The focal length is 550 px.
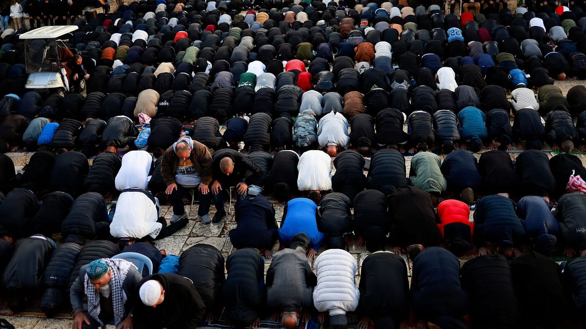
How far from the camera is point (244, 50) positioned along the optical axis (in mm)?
13766

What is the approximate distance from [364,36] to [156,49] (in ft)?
18.0

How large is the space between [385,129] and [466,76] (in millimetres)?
3036

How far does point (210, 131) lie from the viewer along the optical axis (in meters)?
9.54

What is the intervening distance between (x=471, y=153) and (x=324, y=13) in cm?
925

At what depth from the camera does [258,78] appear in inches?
463

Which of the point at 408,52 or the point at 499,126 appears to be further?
the point at 408,52

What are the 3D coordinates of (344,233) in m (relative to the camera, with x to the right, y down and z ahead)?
(0.65, 0.88, 7.05)

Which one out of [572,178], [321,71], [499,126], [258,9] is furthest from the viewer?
[258,9]

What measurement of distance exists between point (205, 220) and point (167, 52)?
7.58 metres

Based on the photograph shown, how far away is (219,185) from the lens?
770 cm

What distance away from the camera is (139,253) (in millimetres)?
6105

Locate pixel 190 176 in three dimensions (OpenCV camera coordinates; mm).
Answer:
(-1409, 161, 7641)

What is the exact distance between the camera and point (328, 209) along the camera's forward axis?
7109 millimetres

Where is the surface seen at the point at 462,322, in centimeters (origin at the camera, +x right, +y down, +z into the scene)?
(164, 154, 539)

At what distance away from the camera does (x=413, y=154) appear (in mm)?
9336

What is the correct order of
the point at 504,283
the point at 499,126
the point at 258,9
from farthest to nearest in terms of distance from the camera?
the point at 258,9, the point at 499,126, the point at 504,283

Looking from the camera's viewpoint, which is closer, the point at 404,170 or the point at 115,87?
the point at 404,170

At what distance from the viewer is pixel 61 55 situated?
41.1 feet

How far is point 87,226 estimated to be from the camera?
704cm

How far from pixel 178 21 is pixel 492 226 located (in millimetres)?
13123

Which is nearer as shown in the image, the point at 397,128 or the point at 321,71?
the point at 397,128

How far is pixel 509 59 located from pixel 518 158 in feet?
16.5
